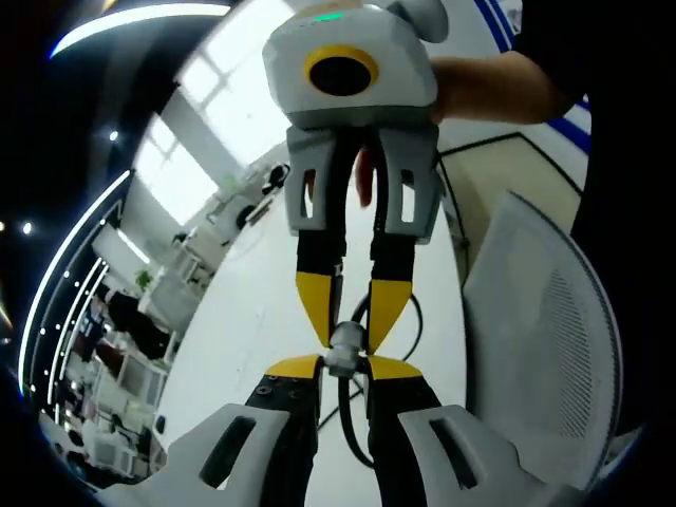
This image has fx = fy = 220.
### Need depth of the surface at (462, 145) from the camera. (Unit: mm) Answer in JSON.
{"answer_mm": 1923}

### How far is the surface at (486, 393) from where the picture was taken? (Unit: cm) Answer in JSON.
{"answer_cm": 24.9}

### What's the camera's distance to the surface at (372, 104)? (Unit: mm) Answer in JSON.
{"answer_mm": 81}

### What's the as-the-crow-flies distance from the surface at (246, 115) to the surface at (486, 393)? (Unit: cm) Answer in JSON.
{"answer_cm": 274.1}

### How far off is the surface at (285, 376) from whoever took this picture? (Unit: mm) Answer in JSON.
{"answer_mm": 82}

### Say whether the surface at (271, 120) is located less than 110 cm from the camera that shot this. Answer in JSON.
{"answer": false}

